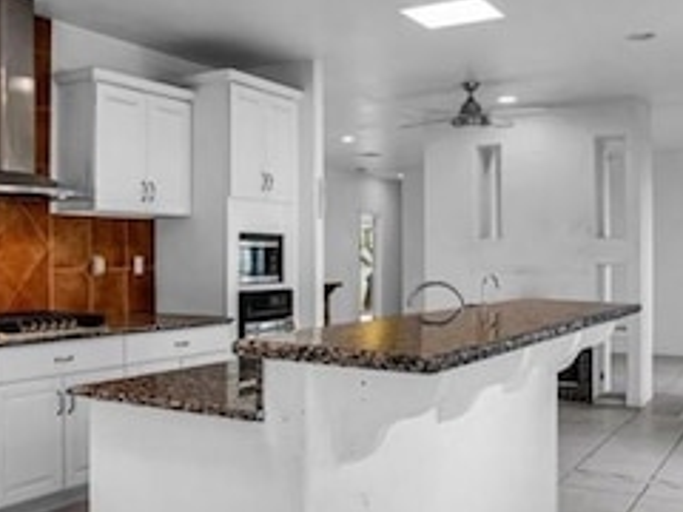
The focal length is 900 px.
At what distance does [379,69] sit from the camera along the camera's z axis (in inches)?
254

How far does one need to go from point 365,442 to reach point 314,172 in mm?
3872

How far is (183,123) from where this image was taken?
17.4ft

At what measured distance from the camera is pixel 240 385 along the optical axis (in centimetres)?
239

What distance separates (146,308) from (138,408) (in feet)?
11.0

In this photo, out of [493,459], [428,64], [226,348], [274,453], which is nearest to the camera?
[274,453]

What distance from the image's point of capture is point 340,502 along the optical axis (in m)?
2.23

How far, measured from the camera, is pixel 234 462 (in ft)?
7.06

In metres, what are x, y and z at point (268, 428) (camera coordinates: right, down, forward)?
(-0.18, 0.40, 2.10)

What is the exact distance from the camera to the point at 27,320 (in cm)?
411

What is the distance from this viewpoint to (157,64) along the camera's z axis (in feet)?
18.4

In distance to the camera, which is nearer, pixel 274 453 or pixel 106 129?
pixel 274 453

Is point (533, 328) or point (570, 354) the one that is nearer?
point (533, 328)

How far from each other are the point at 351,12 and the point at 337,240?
8.77 m

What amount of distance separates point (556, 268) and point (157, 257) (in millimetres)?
3949

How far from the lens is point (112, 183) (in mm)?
4764

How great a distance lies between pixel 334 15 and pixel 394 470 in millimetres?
3081

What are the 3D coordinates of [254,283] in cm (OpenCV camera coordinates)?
(-56, 17, 550)

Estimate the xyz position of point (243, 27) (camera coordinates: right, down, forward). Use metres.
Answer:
(-0.58, -1.31, 5.09)

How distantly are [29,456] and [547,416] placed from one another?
90.1 inches

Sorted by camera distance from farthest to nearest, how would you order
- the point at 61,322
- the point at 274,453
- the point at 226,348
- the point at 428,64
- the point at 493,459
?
1. the point at 428,64
2. the point at 226,348
3. the point at 61,322
4. the point at 493,459
5. the point at 274,453

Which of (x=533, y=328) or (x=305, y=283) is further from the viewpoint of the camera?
(x=305, y=283)

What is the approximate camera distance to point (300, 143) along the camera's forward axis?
19.6 feet
